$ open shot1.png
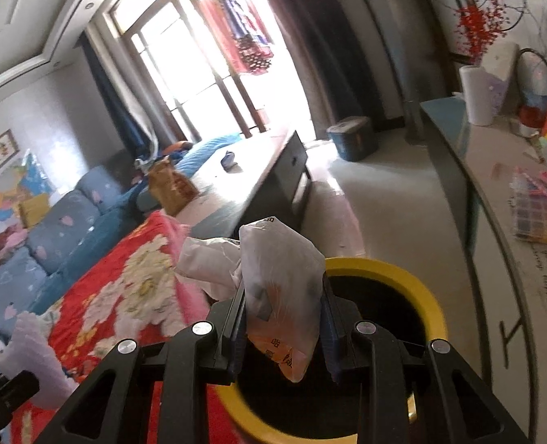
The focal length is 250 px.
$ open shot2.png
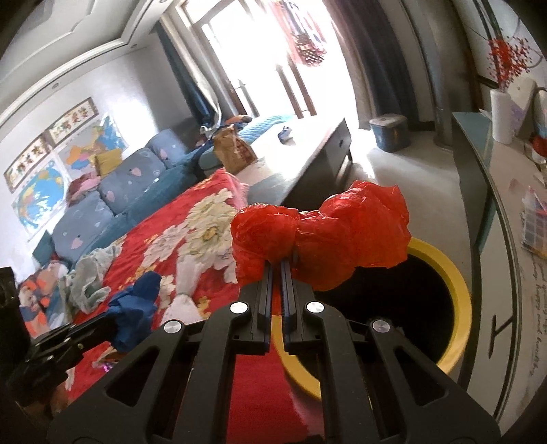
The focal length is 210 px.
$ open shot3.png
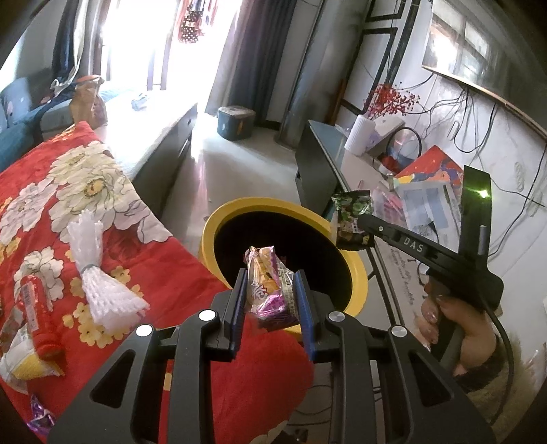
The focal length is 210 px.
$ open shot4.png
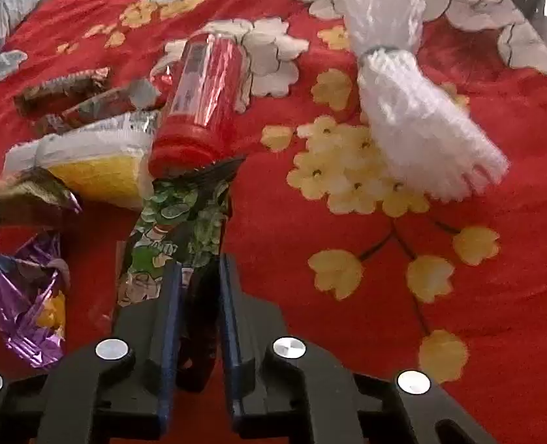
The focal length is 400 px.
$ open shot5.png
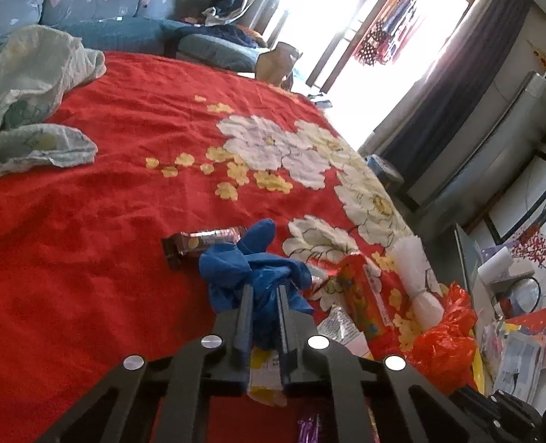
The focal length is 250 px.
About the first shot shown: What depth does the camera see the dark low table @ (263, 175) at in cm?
103cm
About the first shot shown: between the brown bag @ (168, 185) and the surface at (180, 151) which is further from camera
the surface at (180, 151)
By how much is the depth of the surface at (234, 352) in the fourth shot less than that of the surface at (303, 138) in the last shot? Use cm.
31cm
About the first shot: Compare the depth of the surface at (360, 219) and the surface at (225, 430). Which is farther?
the surface at (360, 219)
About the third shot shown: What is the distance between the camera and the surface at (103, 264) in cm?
17cm
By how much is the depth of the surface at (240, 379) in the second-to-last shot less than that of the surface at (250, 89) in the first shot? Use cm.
224cm
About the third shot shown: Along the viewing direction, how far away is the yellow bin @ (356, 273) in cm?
32cm
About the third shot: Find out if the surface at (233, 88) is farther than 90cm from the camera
yes
